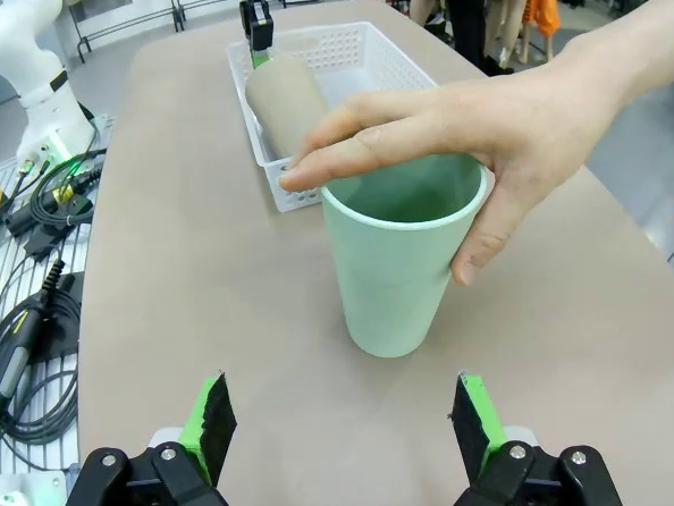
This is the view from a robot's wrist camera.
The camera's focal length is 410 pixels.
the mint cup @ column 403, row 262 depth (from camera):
19.9 cm
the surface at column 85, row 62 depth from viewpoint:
286.5 cm
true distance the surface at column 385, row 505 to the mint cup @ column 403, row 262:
16.8 cm
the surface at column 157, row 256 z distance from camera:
38.3 cm
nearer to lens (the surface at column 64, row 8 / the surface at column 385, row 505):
The surface at column 385, row 505
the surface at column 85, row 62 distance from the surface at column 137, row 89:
321.2 cm
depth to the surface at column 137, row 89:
63.4 cm
